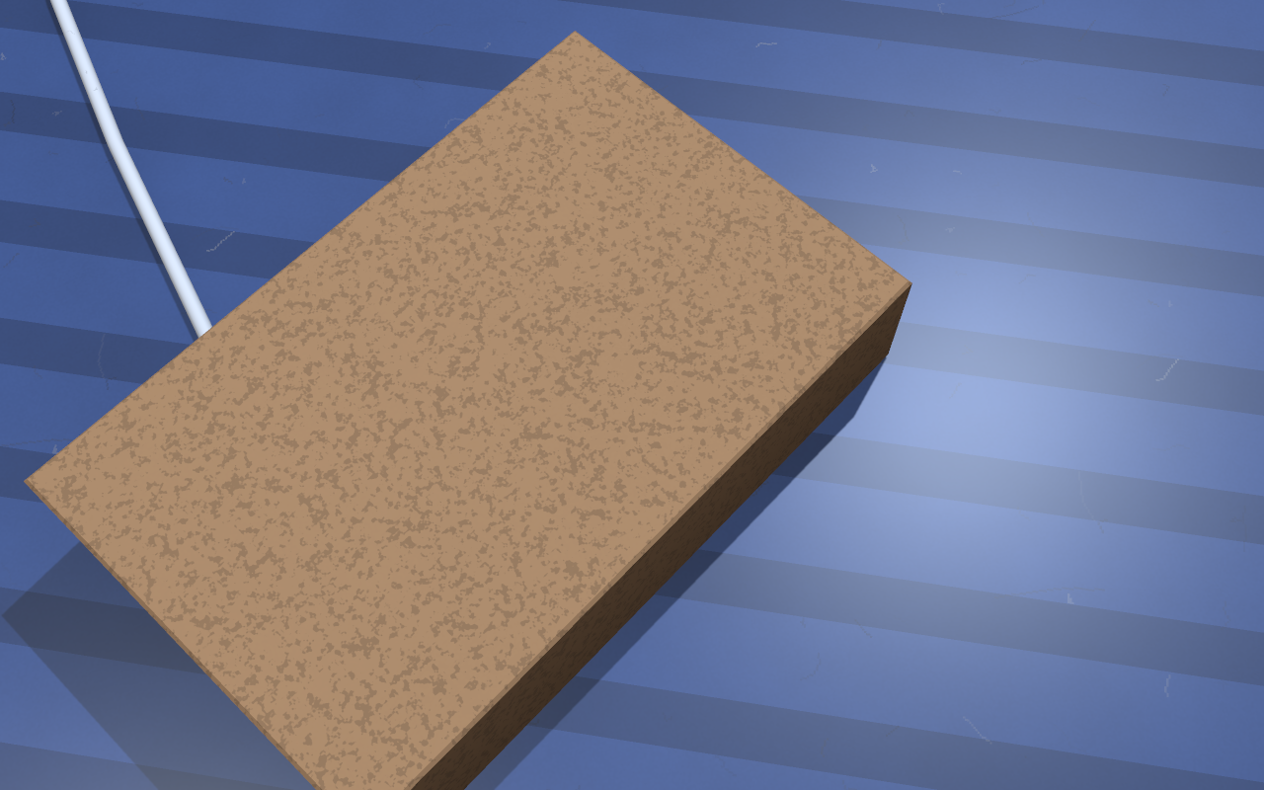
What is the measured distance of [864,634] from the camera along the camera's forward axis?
0.312 m

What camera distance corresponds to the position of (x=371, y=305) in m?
0.309

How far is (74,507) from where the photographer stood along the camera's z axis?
288 mm

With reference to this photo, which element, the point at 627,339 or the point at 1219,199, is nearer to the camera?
the point at 627,339

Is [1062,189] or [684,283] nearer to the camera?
[684,283]

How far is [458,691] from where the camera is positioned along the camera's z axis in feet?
0.890

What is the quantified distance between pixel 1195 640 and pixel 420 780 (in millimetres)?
169

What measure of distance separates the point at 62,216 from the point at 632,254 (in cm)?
15.1

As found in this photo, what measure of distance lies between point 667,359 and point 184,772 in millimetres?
133

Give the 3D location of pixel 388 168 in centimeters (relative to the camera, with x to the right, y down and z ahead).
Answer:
(-6.2, -5.8, 36.7)

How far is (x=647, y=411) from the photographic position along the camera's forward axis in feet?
0.976

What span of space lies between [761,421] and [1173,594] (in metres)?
0.102

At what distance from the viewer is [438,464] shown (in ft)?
0.959

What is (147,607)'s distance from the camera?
27.9 cm

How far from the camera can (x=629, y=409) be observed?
0.977ft

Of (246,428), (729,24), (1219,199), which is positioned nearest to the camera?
(246,428)

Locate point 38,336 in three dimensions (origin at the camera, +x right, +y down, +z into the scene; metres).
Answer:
(-0.143, -0.014, 0.345)

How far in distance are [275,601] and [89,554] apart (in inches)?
2.60

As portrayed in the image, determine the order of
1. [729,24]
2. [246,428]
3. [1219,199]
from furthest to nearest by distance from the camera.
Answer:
1. [729,24]
2. [1219,199]
3. [246,428]

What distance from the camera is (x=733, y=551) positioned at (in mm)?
321

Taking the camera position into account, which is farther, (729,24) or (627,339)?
(729,24)

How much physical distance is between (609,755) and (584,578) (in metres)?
0.044

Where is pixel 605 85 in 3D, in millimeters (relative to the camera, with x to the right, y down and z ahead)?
(-6, -72, 335)
